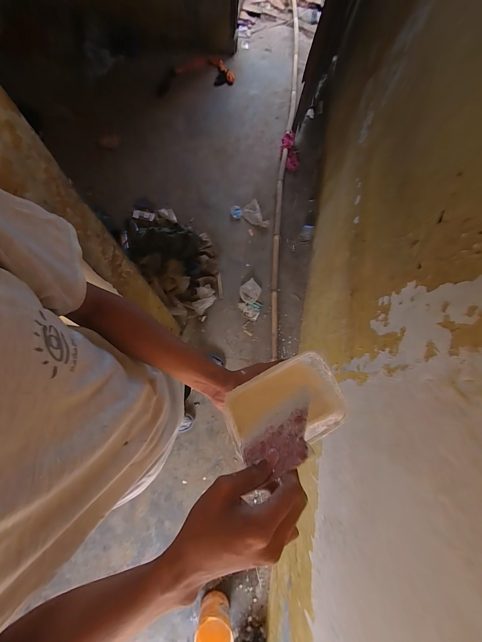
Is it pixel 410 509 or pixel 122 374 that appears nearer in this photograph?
pixel 122 374

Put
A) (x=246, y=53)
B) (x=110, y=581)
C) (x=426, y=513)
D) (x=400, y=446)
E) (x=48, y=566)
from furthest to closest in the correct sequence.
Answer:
(x=246, y=53)
(x=400, y=446)
(x=426, y=513)
(x=110, y=581)
(x=48, y=566)

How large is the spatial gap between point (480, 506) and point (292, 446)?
362 mm

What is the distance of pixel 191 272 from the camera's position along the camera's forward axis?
149.0 cm

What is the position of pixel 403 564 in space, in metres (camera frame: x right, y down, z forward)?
(0.330, 0.494, 0.511)

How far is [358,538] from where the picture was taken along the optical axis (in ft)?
2.179

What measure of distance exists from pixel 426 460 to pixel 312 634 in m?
0.777

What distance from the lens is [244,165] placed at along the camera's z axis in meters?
1.692

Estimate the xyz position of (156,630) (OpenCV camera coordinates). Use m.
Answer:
(-0.392, 1.428, 1.163)

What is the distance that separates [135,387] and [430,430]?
56.4 cm

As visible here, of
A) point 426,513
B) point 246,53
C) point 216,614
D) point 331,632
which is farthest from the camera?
point 246,53

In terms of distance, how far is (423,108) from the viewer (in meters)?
0.785

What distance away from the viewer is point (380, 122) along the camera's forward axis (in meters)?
0.990

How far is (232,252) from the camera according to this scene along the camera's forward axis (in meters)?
1.631

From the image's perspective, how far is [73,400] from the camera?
24.9 cm

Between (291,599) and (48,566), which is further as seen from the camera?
(291,599)

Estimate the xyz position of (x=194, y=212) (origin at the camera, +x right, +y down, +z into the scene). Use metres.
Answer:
(-0.300, -0.704, 1.635)

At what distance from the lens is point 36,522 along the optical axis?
210mm

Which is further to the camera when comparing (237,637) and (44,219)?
(237,637)

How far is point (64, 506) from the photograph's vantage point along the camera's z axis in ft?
0.807

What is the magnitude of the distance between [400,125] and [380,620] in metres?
1.408

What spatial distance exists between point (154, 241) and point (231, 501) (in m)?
1.313

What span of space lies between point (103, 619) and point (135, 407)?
199 millimetres
